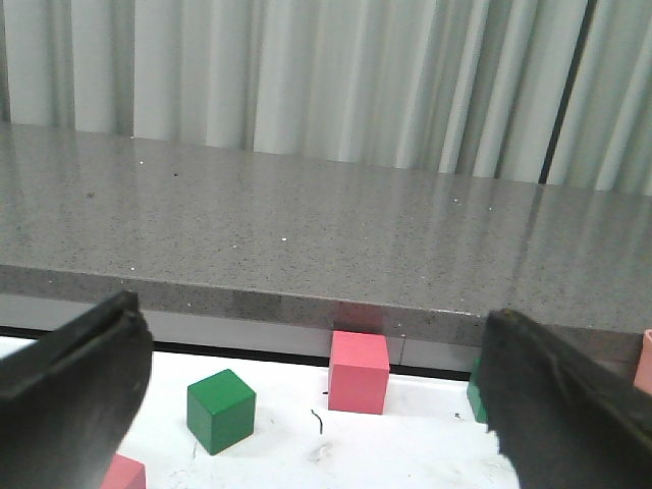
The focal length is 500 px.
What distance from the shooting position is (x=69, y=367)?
73mm

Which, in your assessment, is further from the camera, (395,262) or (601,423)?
(395,262)

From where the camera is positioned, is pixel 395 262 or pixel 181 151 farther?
pixel 181 151

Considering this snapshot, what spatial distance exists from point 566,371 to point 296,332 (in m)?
0.533

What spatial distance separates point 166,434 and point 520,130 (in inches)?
38.61

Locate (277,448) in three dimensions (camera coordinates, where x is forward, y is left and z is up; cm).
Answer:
(48.3, 4.7, -21.8)

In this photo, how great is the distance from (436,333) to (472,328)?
1.60 inches

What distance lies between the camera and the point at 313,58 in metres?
1.107

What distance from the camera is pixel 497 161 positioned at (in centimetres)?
118.4

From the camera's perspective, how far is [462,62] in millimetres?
1085

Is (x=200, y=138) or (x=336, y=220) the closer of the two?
(x=336, y=220)

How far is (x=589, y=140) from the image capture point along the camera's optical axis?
1.147 m

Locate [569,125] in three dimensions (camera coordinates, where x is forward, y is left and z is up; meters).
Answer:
(1.122, -0.541, 0.214)

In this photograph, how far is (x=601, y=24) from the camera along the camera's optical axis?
40.93 inches

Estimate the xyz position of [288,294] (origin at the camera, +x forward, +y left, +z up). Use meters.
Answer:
(0.568, 0.043, -0.083)

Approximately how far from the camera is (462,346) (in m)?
0.592

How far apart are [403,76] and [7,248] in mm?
823

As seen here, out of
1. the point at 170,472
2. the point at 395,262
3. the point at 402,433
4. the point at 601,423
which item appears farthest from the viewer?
the point at 395,262

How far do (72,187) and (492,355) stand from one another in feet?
2.744

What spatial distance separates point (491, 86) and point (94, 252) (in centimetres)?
89.0

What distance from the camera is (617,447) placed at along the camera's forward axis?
0.067 meters

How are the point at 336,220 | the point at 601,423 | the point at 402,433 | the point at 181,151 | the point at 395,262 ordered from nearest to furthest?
the point at 601,423 < the point at 402,433 < the point at 395,262 < the point at 336,220 < the point at 181,151

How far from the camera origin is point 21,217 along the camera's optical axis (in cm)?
68.0
